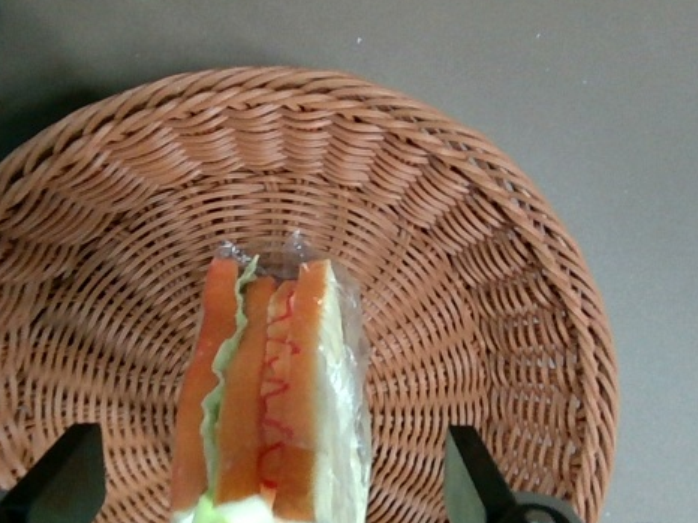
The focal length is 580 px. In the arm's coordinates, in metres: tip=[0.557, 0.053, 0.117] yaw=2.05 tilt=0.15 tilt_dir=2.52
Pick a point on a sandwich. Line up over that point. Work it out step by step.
Sandwich: at (276, 406)
Spot straight below the gripper: (278, 436)
Gap right in the image ≈ 0.000 m
Gap up in the image ≈ 0.004 m
Image right, in the arm's axes = (cos(yaw), sin(yaw)) = (cos(2.05), sin(2.05)) = (-0.461, 0.887)
Image up, in the arm's axes = (-sin(yaw), cos(yaw)) = (-0.887, -0.461)
Move = gap right × image right + gap up × image up = 0.000 × (-0.461, 0.887) + 0.004 × (-0.887, -0.461) = (-0.004, -0.002) m
Target = tip + move = (0.557, 0.053) + (-0.004, -0.002) = (0.553, 0.051) m
Distance to move = √((-0.004)² + (-0.002)²) = 0.004 m
Lined up before moving (within 0.02 m)? 0.004 < 0.02, so yes
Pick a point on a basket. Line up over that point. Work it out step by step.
Basket: at (481, 271)
Spot straight below the gripper: (278, 436)
Gap right in the image ≈ 0.098 m
Gap up in the image ≈ 0.032 m
Image right, in the arm's axes = (cos(yaw), sin(yaw)) = (cos(2.05), sin(2.05)) = (-0.461, 0.887)
Image up, in the arm's axes = (-sin(yaw), cos(yaw)) = (-0.887, -0.461)
Move = gap right × image right + gap up × image up = 0.098 × (-0.461, 0.887) + 0.032 × (-0.887, -0.461) = (-0.074, 0.072) m
Target = tip + move = (0.557, 0.053) + (-0.074, 0.072) = (0.483, 0.125) m
Distance to move = √((-0.074)² + 0.072²) = 0.103 m
Lined up before moving (within 0.02 m)? 0.103 ≥ 0.02, so no
